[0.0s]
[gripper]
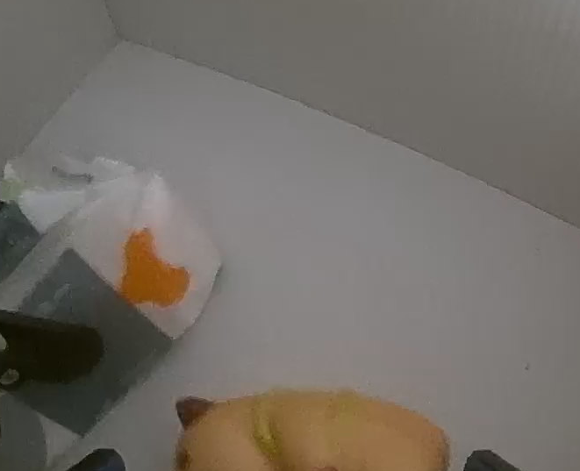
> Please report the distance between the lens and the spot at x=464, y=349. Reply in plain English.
Somewhere near 8.6 inches.
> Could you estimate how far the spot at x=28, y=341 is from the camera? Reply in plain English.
Its depth is about 5.9 inches.
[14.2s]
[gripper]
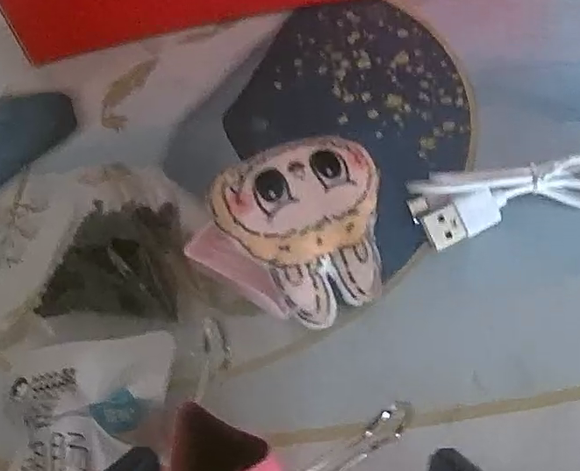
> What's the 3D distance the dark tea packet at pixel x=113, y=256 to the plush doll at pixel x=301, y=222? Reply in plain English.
Somewhere around 2.5 inches.
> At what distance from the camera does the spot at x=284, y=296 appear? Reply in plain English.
Somewhere near 7.8 inches.
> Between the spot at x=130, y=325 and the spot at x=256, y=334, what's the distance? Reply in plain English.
About 1.7 inches apart.
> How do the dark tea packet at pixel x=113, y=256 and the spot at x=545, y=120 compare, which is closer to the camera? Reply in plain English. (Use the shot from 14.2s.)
The dark tea packet at pixel x=113, y=256 is closer to the camera.
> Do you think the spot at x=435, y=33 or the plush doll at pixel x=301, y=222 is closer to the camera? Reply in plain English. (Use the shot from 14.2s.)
The closer one is the plush doll at pixel x=301, y=222.
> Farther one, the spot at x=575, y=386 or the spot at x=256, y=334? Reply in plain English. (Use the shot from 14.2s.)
That would be the spot at x=256, y=334.
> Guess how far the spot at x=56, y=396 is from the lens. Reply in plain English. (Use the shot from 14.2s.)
It's about 7.4 inches away.
